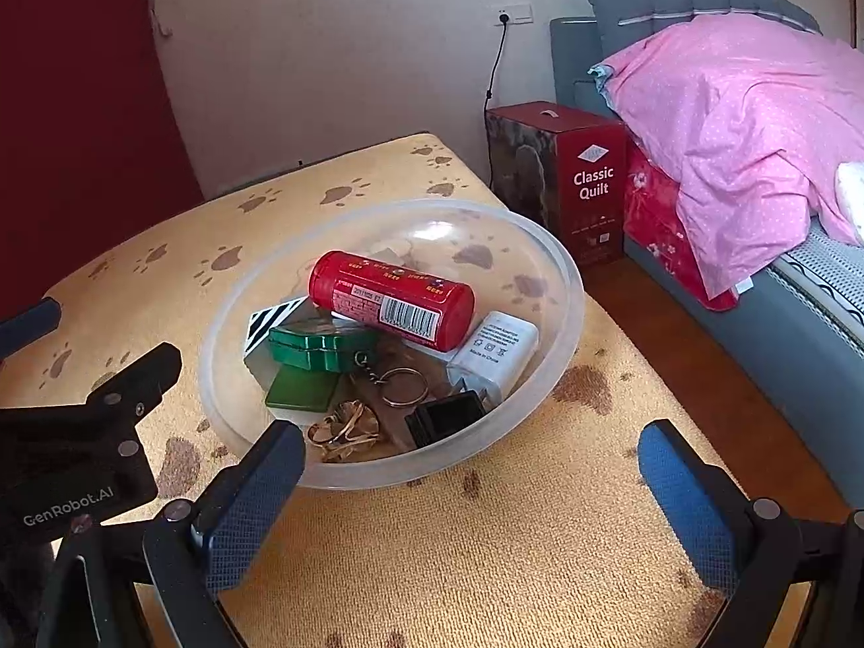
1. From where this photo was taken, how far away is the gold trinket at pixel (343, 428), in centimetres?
16.8cm
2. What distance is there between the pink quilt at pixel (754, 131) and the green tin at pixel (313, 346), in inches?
39.9in
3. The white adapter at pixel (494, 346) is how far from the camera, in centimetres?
19.7cm
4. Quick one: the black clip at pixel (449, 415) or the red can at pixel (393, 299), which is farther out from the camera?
the red can
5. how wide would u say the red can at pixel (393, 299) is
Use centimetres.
3.2cm
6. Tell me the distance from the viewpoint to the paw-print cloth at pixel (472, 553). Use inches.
5.6in
